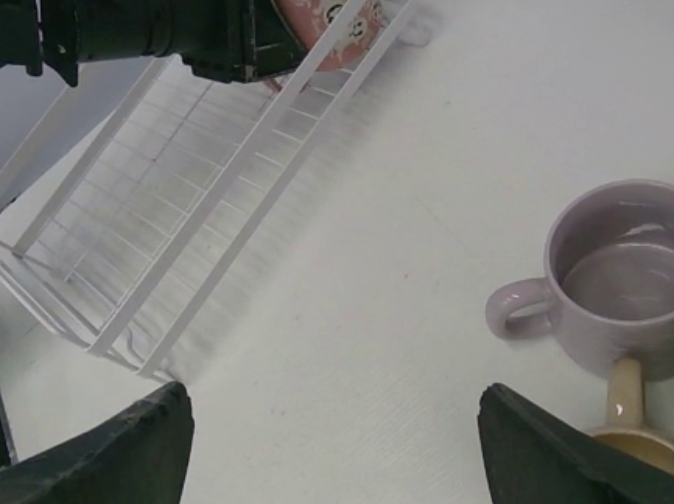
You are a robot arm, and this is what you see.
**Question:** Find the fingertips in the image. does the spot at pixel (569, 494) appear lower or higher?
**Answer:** The spot at pixel (569, 494) is lower in the image.

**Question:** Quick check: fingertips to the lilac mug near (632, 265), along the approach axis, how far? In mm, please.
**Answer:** The lilac mug near (632, 265) is 208 mm ahead.

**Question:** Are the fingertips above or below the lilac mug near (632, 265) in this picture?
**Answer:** The fingertips appear below the lilac mug near (632, 265) in the picture.

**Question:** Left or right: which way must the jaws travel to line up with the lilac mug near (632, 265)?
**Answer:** From what I can see, right.

